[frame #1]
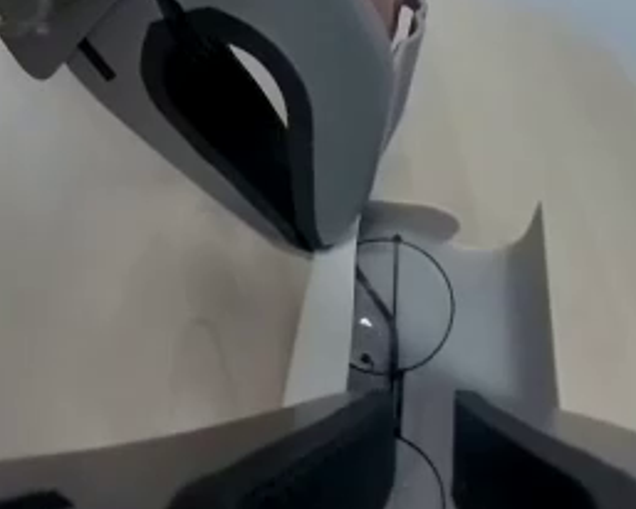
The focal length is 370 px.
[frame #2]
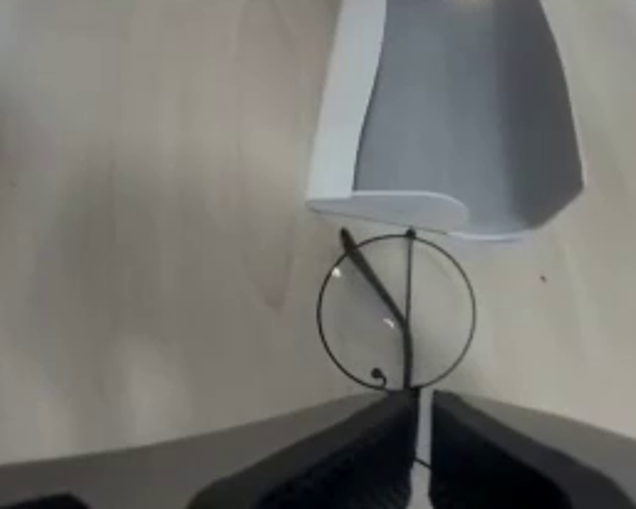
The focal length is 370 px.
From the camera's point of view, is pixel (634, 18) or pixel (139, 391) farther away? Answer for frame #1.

Pixel (634, 18).

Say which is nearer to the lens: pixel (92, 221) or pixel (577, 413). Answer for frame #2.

Pixel (92, 221).

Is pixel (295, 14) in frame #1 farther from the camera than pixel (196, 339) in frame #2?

No.

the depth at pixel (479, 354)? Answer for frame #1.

15.2 cm.

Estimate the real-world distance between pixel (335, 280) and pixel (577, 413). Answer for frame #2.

13.7 cm.

